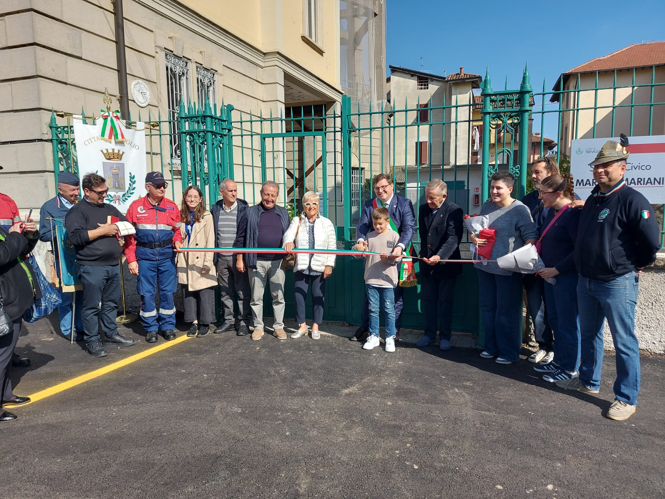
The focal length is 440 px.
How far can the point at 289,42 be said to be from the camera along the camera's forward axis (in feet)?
41.5

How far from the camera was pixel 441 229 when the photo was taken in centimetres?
491

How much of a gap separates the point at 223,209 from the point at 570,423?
435 cm

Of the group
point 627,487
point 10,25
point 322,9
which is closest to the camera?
point 627,487

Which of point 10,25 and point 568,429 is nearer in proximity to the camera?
point 568,429

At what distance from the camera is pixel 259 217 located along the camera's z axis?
17.9ft

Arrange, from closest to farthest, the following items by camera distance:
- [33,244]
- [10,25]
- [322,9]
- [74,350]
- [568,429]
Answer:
1. [568,429]
2. [33,244]
3. [74,350]
4. [10,25]
5. [322,9]

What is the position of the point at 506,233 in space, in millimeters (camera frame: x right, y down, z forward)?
(1748, -165, 4449)

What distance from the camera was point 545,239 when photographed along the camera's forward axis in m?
4.22

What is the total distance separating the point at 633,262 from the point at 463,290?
2160mm

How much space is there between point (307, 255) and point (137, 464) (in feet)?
9.86

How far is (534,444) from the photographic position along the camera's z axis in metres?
3.10

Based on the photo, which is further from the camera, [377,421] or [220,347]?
[220,347]

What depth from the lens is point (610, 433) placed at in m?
3.24

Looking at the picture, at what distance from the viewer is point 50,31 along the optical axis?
659 centimetres

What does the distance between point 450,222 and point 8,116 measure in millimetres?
6740

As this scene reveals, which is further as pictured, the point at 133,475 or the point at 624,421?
the point at 624,421

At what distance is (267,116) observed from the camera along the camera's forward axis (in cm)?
1194

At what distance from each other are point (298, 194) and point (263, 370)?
8644 mm

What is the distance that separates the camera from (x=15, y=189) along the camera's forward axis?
22.7 feet

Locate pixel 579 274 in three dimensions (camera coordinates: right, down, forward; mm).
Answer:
(2136, 212, 3826)

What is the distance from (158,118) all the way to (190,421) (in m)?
6.56

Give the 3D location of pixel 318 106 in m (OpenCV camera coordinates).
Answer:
(-0.52, -5.40, 16.67)
